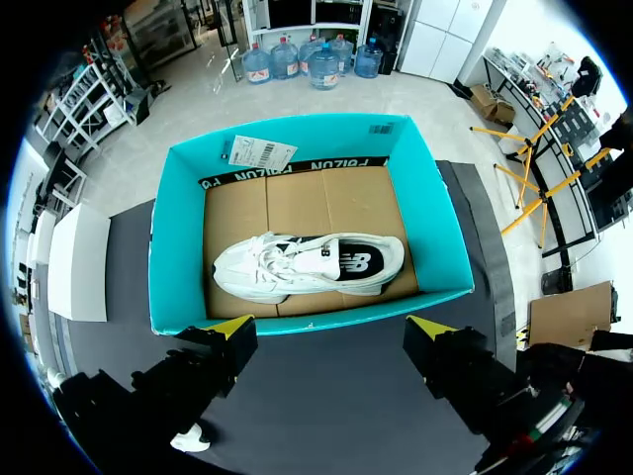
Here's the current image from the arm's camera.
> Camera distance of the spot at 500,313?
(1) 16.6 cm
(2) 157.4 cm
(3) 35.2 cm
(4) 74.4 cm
(3) 35.2 cm
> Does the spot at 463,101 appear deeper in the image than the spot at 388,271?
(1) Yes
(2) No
(1) Yes
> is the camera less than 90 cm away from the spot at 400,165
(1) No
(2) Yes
(2) Yes
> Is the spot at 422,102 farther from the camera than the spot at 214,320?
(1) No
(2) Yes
(2) Yes
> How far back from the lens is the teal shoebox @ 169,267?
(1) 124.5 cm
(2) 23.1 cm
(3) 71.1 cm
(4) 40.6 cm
(2) 23.1 cm
